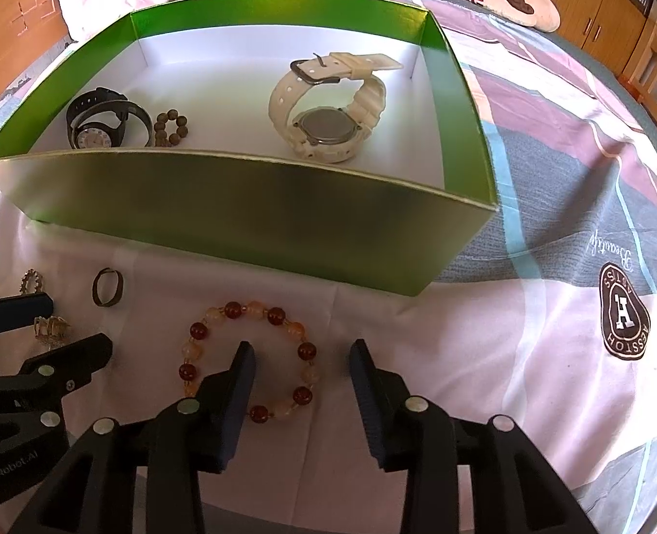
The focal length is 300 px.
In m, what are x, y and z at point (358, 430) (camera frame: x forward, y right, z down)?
(0.113, 0.014, 0.069)

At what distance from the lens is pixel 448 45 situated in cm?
12.5

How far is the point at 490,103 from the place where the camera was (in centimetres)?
22.7

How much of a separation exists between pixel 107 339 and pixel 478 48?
0.510 m

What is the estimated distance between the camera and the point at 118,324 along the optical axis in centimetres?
12.1

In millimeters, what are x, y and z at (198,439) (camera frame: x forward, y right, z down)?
(63, -33, 45)

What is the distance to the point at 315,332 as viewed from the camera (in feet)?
0.423

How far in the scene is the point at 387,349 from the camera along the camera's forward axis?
128 mm

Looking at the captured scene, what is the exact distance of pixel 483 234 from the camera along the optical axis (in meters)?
0.160

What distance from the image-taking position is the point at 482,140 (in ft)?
0.286

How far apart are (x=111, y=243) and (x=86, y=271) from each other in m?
0.023

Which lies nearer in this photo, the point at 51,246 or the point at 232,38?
the point at 51,246

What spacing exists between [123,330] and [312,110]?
0.165 m

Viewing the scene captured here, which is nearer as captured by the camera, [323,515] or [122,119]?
[323,515]

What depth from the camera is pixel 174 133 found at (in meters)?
0.169

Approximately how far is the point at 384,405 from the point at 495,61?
43.9 cm

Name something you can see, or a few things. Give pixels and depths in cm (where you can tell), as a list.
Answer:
- patterned sheet bearing round logos (623,322)
- green box (231,199): 9.4 cm
- thin dark ring (107,288)
- amber bead bracelet (255,360)
- white watch (333,108)

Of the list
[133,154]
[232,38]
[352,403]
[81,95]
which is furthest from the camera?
[232,38]
